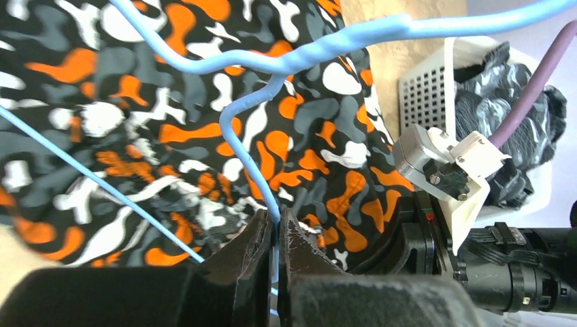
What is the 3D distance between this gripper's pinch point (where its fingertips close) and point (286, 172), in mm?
182

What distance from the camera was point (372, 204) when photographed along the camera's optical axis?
320 mm

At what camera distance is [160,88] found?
0.264 m

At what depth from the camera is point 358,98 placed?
30.0 cm

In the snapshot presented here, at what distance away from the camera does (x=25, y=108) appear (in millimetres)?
212

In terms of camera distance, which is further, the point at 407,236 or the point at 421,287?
the point at 407,236

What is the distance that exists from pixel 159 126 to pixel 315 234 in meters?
0.200

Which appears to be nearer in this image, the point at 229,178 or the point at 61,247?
the point at 61,247

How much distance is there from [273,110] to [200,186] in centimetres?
11.2

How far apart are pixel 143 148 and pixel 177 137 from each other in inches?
1.38

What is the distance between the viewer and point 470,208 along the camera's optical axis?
0.571ft

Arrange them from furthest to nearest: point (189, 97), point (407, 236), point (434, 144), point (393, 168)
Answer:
point (393, 168) > point (189, 97) > point (407, 236) > point (434, 144)

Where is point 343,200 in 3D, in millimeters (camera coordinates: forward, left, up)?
(326, -57, -38)

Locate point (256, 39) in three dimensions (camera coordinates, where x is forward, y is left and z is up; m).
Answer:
(0.288, 0.036, 0.125)

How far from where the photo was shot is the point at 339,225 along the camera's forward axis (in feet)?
1.091

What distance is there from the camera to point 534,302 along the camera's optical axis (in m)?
0.186

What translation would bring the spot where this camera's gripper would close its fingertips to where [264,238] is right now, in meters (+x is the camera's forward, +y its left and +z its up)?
(-0.048, 0.002, 0.000)

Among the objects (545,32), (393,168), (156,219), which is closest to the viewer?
(156,219)

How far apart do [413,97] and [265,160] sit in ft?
0.825

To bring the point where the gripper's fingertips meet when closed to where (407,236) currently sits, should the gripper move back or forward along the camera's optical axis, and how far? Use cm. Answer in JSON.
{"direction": "forward", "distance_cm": 4.6}

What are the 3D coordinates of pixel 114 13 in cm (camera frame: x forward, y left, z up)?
(24.9, 15.4, 13.1)

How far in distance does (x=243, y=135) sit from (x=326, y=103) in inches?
3.66

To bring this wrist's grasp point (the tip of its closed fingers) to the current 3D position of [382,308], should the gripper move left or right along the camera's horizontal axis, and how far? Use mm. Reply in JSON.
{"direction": "right", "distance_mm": 17}

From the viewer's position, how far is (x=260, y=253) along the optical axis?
8.6 cm

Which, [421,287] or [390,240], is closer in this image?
[421,287]

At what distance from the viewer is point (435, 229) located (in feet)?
0.651

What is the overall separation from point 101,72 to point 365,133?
0.815 feet
